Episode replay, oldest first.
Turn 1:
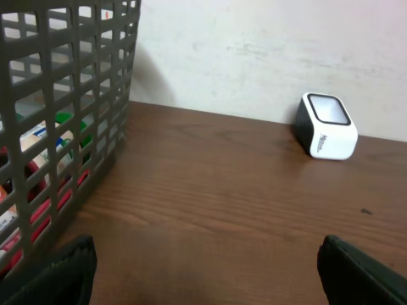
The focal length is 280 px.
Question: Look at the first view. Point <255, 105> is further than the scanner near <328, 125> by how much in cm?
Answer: 12.5 centimetres

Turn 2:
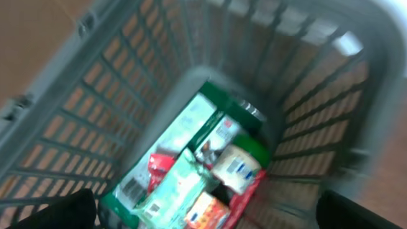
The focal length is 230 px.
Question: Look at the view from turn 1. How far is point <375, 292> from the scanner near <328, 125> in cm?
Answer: 46.5 centimetres

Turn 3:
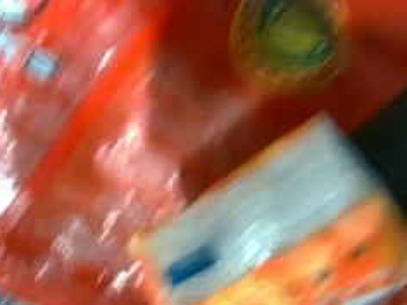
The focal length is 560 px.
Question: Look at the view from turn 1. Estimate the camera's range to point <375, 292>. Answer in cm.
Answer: 6.5 centimetres

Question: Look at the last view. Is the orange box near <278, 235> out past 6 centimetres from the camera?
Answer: yes

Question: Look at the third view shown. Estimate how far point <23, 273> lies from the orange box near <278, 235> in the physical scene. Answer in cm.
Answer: 8.1 centimetres

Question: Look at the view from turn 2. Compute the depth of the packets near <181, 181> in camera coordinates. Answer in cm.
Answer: 37.2 centimetres

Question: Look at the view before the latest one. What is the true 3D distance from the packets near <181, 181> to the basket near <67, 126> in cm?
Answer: 18.5 centimetres

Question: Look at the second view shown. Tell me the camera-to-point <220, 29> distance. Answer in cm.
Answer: 35.8 centimetres

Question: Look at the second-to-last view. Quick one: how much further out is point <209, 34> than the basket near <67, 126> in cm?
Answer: 11.4 centimetres

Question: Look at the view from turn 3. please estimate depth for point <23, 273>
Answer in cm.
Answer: 15.6 centimetres

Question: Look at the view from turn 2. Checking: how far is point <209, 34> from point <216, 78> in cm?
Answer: 10.8 centimetres

